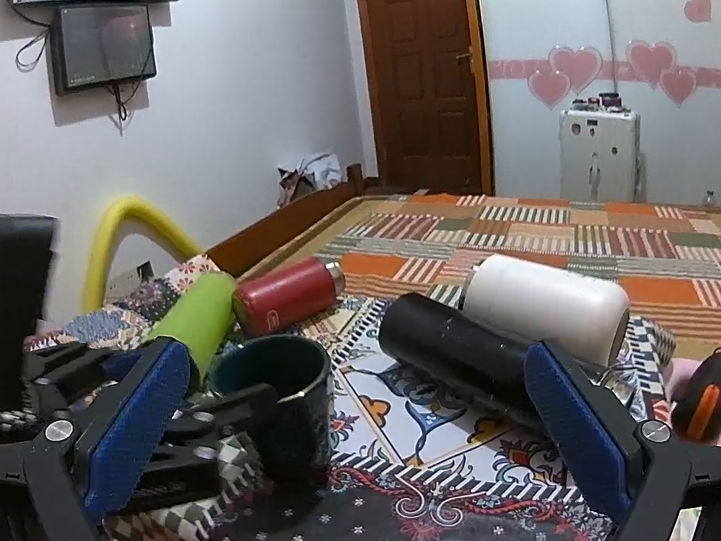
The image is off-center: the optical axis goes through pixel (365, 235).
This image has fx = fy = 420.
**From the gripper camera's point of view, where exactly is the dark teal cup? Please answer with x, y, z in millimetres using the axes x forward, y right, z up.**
(219, -35, -123)

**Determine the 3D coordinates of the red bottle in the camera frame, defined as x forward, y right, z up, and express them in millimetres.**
(451, -54, -65)

